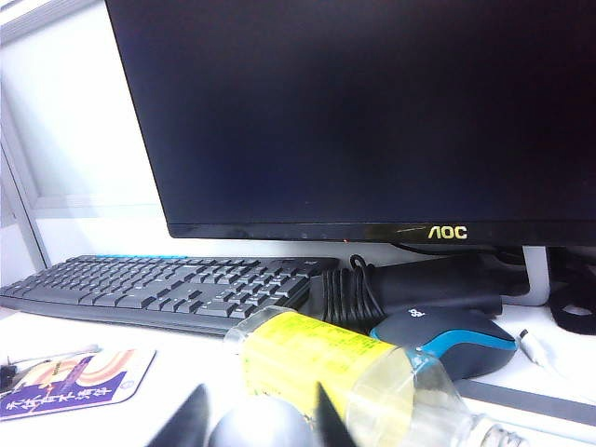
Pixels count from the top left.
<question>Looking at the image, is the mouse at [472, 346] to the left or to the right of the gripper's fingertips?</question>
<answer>right</answer>
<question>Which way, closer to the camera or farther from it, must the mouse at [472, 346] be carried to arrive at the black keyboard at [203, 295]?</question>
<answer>farther</answer>
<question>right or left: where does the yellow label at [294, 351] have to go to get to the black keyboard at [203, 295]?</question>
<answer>left</answer>
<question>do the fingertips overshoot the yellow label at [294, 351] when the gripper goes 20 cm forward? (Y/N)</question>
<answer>Y</answer>
